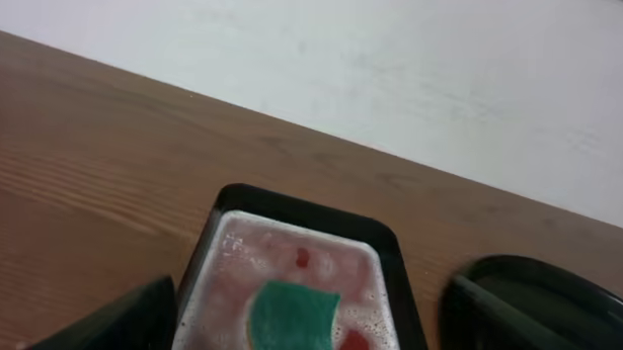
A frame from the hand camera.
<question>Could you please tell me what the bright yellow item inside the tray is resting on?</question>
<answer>The item in the tray is actually green, and it rests on a pale pinkish surface.</answer>
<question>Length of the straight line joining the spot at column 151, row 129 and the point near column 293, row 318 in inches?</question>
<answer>12.5 inches</answer>
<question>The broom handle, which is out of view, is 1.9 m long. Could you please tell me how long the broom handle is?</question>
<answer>1.9 m</answer>
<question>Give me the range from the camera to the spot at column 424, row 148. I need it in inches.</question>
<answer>24.0 inches</answer>
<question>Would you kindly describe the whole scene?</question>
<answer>A brown wood-grain surface fills much of the view, with a plain white area beyond its slanting edge. A tray with a black rim sits near the bottom centre, holding a green item and red spots on a pale pinkish base. Dark, blurry shapes appear at the lower left and lower right, where a dark curved rim can also be seen.</answer>
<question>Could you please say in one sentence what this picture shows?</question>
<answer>It shows a black-rimmed tray with a green item and some red spots inside it, resting on a brown wood-grain surface beside a white area.</answer>
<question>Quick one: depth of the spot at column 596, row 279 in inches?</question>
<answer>18.9 inches</answer>
